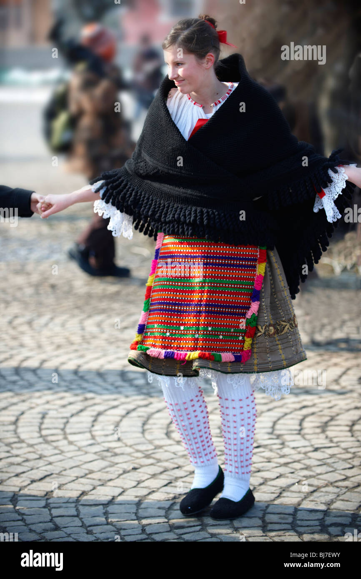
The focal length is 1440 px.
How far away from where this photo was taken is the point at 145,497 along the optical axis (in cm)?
637

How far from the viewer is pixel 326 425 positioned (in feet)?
26.0

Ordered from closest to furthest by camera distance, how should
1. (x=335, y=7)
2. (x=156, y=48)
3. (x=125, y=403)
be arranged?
(x=125, y=403) → (x=335, y=7) → (x=156, y=48)

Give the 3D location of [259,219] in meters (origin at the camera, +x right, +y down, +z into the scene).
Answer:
(0.31, -0.27, 5.60)

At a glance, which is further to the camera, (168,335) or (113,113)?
(113,113)

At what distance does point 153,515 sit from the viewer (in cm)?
601

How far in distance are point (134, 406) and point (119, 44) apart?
60.0 ft

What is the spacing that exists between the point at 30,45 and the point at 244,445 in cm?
5343

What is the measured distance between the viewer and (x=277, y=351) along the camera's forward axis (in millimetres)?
5676

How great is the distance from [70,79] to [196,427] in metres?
13.6

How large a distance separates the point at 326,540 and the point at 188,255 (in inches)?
48.2

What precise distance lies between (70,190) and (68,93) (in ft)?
25.0

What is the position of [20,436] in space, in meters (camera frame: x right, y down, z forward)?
(-0.85, 0.78, 7.66)

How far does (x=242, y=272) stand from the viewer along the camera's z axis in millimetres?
5621

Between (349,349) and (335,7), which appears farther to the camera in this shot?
(335,7)

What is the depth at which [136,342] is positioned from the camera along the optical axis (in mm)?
5789

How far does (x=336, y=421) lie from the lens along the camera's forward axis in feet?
26.3

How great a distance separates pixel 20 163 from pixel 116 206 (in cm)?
2931

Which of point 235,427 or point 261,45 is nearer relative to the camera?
point 235,427

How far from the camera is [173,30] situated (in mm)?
5496

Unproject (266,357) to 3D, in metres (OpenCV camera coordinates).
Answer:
(0.34, 0.27, 5.64)

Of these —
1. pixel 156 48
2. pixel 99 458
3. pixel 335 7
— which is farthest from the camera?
pixel 156 48

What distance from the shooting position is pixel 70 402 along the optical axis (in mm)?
8656
